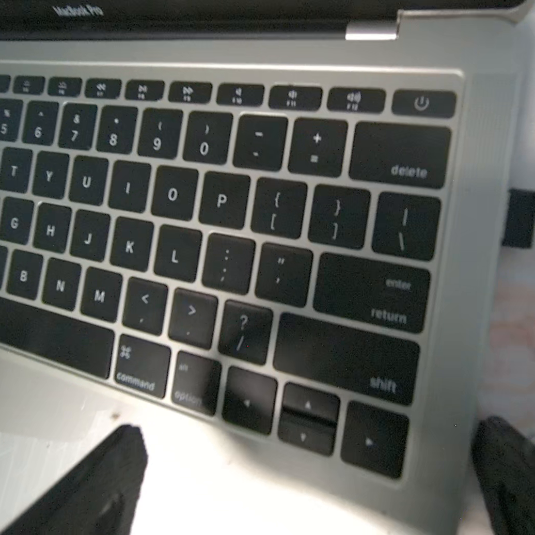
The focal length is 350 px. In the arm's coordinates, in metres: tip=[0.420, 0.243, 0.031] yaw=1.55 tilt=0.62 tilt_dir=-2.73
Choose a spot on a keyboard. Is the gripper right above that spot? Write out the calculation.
Keyboard: at (179, 230)
Spot straight below the gripper: (307, 422)
Offset right in the picture ≈ -0.045 m
Offset up in the picture ≈ 0.053 m
Picture right, in the arm's axes = (cos(yaw), sin(yaw)) = (cos(1.55), sin(1.55)) = (0.021, 1.000)
Picture up, in the arm's axes = (-sin(yaw), cos(yaw)) = (-1.000, 0.021)
Move = offset right × picture right + offset up × picture up = -0.045 × (0.021, 1.000) + 0.053 × (-1.000, 0.021) = (-0.054, -0.044) m
Goal = tip + move = (0.420, 0.243) + (-0.054, -0.044) = (0.366, 0.199) m
Length of the move = √((-0.054)² + (-0.044)²) = 0.070 m
Lined up (within 0.02 m)? 0.070 ≥ 0.02, so no
